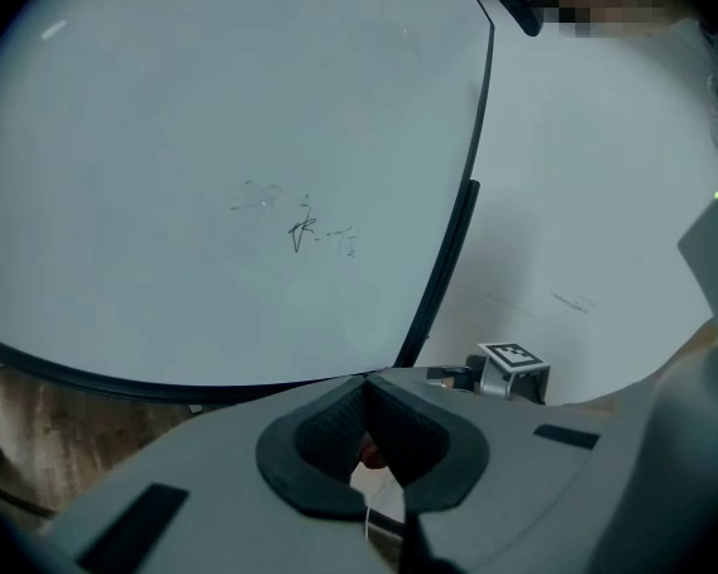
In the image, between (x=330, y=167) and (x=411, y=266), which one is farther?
(x=411, y=266)

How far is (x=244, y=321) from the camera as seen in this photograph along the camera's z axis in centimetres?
13.1

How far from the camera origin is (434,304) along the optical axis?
0.27m

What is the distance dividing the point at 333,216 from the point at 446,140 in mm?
207

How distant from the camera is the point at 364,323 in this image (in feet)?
0.70

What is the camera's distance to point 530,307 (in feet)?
1.18

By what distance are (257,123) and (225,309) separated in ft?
0.42

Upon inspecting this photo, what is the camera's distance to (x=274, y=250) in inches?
5.13

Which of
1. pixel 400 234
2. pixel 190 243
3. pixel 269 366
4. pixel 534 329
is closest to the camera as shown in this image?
pixel 190 243

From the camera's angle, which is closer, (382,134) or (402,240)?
(382,134)

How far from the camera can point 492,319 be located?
407mm

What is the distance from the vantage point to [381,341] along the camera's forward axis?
24.2cm

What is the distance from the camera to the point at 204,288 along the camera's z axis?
0.352 feet

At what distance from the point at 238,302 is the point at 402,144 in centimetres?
21.1

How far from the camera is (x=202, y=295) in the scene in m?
0.11

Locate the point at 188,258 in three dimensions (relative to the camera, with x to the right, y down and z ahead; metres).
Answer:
(-0.107, -0.017, 0.096)

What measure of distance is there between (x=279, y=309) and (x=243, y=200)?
0.09m

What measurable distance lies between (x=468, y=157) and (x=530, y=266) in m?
0.30

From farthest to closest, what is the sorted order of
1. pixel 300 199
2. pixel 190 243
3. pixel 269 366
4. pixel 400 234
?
pixel 400 234, pixel 269 366, pixel 300 199, pixel 190 243

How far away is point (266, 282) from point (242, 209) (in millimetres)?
54

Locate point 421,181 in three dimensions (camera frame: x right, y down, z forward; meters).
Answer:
(0.073, -0.124, 0.200)

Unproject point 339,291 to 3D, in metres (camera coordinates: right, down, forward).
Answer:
(-0.018, 0.004, 0.178)
